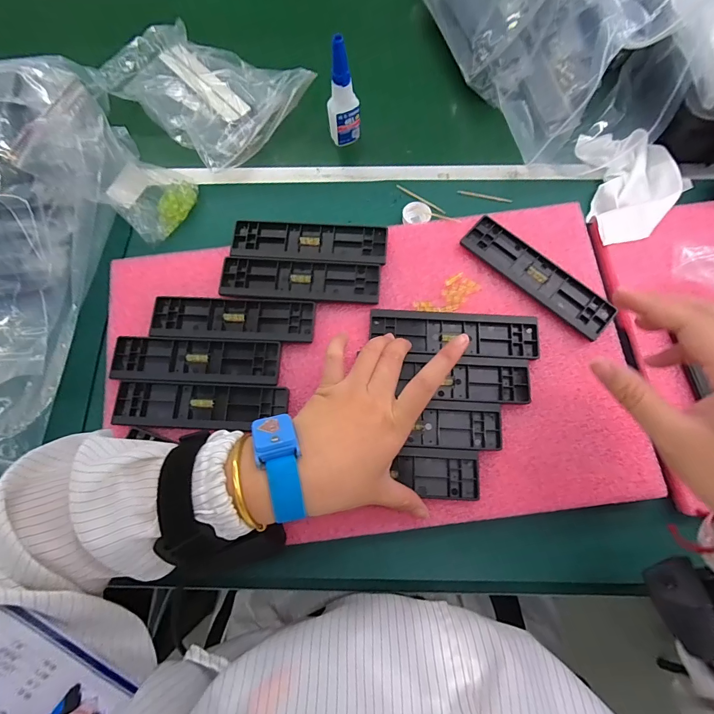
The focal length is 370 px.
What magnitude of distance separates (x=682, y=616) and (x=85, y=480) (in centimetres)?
37.7

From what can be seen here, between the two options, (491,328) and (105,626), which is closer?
(105,626)

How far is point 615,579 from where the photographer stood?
0.306 meters

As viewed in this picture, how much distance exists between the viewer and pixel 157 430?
341 millimetres

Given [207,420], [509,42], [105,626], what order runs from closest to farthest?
[105,626]
[207,420]
[509,42]

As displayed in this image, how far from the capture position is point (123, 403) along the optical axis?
1.140 feet

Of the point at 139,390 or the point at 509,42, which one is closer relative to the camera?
the point at 139,390

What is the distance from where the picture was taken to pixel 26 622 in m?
0.202

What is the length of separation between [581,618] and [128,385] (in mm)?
692

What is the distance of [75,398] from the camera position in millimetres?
371

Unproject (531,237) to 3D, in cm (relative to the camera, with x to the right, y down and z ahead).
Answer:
(18.0, -12.3, 38.1)

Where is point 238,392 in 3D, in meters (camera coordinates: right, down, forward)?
(-0.110, 0.033, 0.344)

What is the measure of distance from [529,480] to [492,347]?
0.406ft

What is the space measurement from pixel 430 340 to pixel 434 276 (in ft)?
0.234

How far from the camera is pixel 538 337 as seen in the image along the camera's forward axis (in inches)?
13.84

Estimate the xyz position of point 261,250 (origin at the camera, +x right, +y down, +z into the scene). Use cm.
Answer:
(-9.8, -10.9, 38.5)

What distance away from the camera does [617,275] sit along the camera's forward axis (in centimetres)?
36.9

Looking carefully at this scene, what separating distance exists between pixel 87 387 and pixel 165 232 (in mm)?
186

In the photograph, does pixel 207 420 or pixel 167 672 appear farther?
pixel 207 420

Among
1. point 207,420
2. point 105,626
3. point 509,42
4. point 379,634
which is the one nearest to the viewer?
point 105,626

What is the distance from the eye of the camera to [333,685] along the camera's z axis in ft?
0.761

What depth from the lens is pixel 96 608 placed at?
0.747 feet

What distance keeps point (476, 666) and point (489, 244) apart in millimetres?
346
